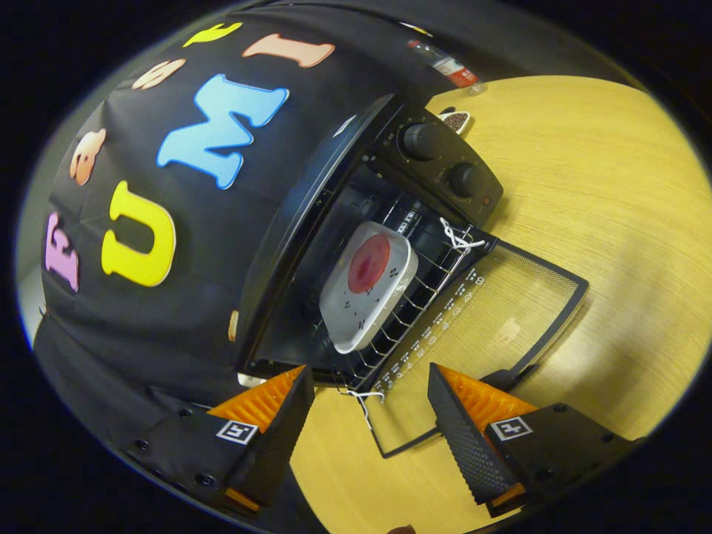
depth of the toaster oven at <308, 245> (cm): 18.0
less depth (the surface at <223, 266> vs the white tray at <367, 290>): white tray at <367, 290>
the surface at <398, 146> camera depth (cm): 16.4
camera range to the surface at <505, 216> (cm): 23.2
distance from camera to the surface at <217, 156> (cm): 51.4
